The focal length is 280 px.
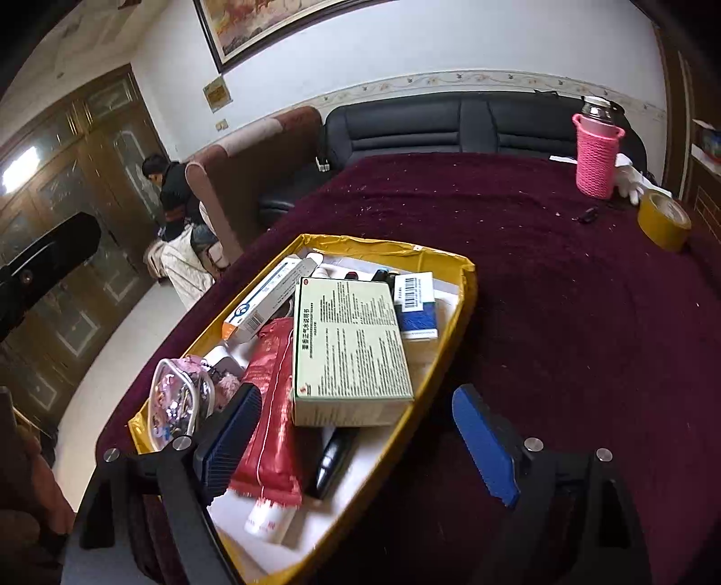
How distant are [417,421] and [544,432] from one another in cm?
9.9

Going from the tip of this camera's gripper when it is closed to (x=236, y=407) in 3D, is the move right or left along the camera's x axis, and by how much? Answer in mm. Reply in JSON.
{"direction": "left", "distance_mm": 44}

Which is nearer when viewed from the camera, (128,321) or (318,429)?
(318,429)

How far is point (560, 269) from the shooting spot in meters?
0.248

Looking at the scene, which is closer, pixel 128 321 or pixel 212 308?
pixel 212 308

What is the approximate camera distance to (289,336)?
0.763 ft

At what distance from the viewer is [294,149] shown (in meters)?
1.427

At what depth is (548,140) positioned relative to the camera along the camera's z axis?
89.9cm

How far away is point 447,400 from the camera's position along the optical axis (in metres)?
0.196

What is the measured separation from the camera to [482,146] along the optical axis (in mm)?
1075

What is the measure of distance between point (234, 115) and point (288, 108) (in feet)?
1.919

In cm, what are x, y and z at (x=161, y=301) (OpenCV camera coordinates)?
(-175.4, -8.5, 204.1)

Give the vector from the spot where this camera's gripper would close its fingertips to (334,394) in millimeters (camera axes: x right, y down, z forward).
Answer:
(-14, 9, 18)

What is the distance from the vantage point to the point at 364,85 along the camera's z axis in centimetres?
129.3

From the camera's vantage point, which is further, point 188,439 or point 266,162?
point 266,162

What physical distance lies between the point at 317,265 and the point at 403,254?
0.109 m

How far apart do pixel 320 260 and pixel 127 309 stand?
9.841 feet

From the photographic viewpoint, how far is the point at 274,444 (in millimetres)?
165

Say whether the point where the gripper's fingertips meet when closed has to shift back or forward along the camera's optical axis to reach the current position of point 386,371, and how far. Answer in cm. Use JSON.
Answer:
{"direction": "forward", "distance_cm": 3.4}

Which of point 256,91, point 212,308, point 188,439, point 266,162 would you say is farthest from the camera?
point 256,91

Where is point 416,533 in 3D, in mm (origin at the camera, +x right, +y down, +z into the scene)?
(39, 145, 134)

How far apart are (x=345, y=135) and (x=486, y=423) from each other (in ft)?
5.489

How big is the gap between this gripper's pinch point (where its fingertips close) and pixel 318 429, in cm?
8.2

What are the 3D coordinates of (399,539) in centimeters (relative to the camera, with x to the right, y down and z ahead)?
(2.8, 14.9, 13.3)

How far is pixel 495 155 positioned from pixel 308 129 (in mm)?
1402

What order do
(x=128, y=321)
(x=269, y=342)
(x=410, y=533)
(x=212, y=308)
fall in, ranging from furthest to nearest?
(x=128, y=321)
(x=212, y=308)
(x=269, y=342)
(x=410, y=533)

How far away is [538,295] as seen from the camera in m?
0.235
